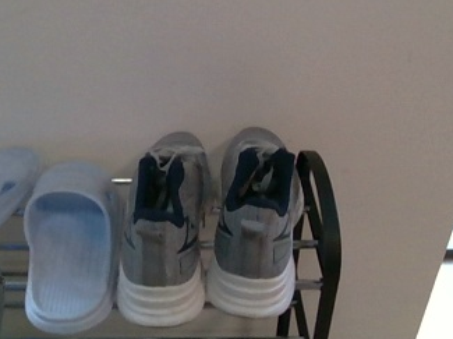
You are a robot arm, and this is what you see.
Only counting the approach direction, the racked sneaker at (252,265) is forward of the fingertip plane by 12.1 inches.
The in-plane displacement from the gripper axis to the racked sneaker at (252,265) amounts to 1.8 inches right and 10.2 inches down.
